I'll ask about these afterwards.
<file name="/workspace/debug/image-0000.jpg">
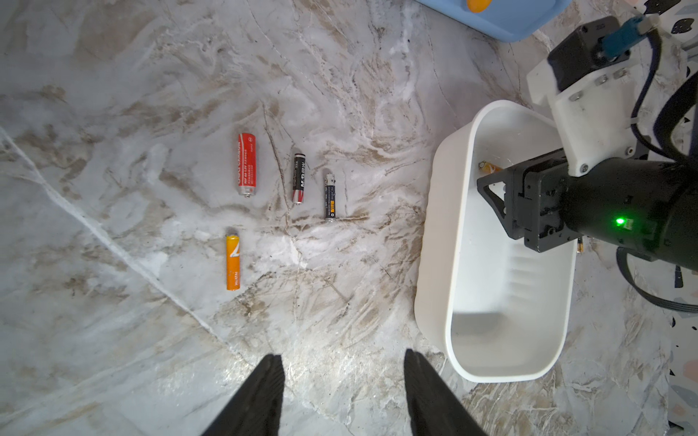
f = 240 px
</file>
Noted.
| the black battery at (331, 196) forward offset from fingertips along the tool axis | 16 centimeters. |
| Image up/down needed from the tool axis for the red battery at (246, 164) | Up. |
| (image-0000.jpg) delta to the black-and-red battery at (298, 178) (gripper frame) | Left: 4 centimeters; up: 2 centimeters; forward: 15 centimeters. |
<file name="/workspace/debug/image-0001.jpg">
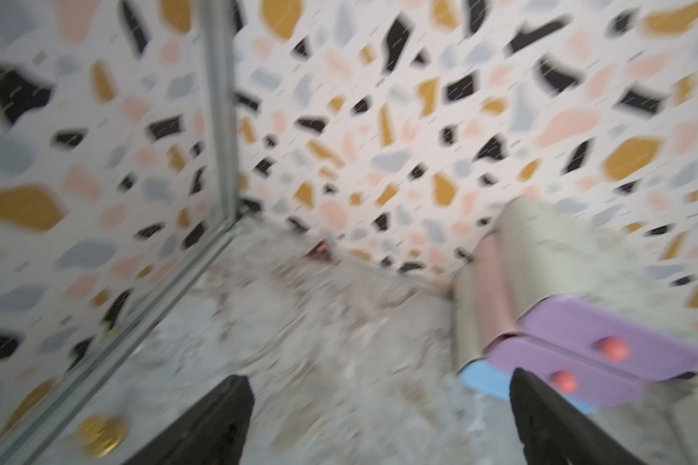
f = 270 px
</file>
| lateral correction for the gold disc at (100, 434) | Left: 28 centimeters. |
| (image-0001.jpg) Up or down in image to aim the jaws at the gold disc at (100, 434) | Down. |
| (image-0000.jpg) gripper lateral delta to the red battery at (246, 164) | Left: 8 centimeters. |
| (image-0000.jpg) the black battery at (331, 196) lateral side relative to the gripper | Left. |
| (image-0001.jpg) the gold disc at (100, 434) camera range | 27 centimeters. |
